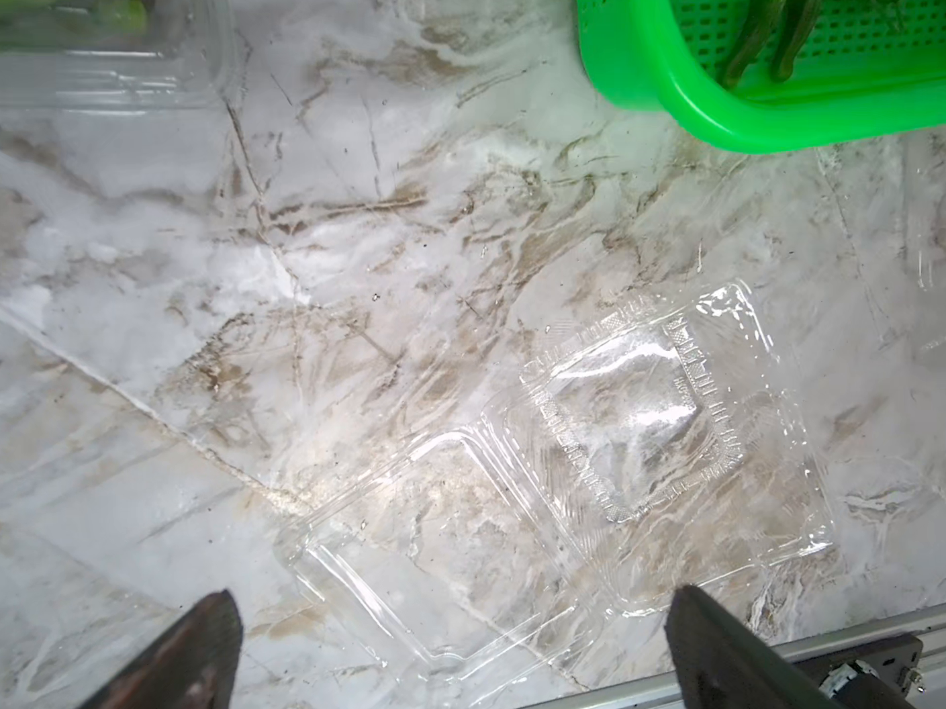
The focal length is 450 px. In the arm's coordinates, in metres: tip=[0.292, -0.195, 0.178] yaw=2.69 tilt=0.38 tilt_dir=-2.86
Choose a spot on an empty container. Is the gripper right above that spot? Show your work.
Empty container: at (622, 439)
Where the gripper would land: (371, 386)
Gap right in the image ≈ 0.163 m
Gap up in the image ≈ -0.048 m
Image right, in the arm's axes = (cos(yaw), sin(yaw)) = (cos(2.69), sin(2.69)) = (-0.900, 0.436)
Image up, in the arm's axes = (-sin(yaw), cos(yaw)) = (-0.436, -0.900)
Move = gap right × image right + gap up × image up = 0.163 × (-0.900, 0.436) + (-0.048) × (-0.436, -0.900) = (-0.126, 0.114) m
Goal = tip + move = (0.292, -0.195) + (-0.126, 0.114) = (0.166, -0.081) m
Distance to move = √((-0.126)² + 0.114²) = 0.170 m
Lined up (within 0.02 m)? 0.170 ≥ 0.02, so no
